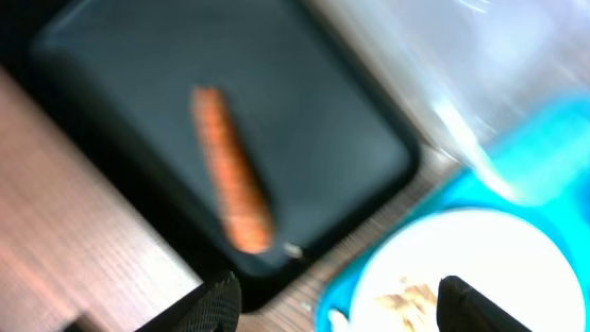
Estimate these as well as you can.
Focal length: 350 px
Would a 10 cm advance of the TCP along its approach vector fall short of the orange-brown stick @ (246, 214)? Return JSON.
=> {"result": true}
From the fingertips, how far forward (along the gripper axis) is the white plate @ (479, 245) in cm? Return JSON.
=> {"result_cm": 15.5}
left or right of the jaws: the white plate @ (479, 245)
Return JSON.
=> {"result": "right"}
